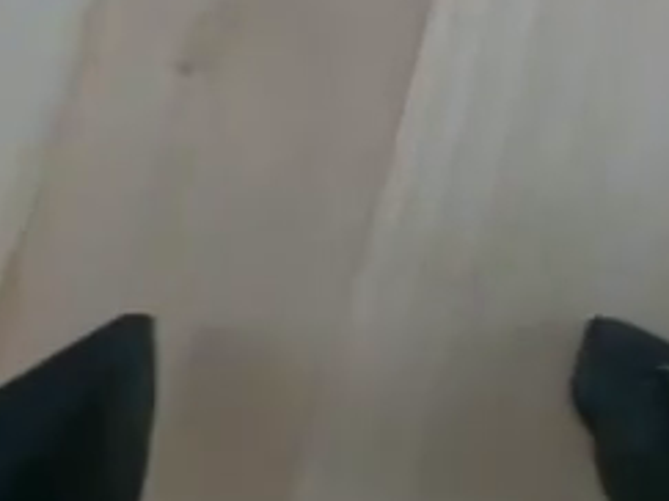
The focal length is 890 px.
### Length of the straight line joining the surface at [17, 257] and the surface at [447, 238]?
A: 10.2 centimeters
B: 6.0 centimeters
B

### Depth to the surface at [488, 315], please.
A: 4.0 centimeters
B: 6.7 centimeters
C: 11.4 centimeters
C

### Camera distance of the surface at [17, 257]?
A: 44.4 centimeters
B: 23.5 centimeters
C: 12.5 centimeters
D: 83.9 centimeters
C

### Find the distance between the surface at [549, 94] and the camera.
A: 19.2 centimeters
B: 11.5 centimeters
B

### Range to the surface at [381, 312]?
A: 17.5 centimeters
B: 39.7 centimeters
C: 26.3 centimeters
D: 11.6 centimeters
D

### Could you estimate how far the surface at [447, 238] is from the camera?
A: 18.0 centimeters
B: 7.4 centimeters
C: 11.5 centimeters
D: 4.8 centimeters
C

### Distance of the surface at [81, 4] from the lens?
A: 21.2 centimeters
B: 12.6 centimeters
B

